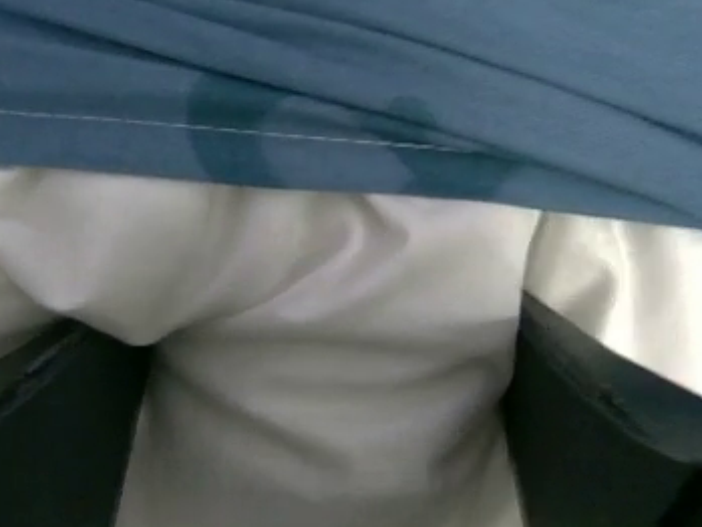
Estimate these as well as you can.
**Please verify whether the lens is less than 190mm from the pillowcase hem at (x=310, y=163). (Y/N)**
Y

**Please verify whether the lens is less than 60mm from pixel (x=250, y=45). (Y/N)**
N

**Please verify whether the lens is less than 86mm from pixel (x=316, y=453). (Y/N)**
N

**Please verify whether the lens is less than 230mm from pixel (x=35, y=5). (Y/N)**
Y

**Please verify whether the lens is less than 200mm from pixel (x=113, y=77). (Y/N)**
Y

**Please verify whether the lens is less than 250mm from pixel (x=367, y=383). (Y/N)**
Y

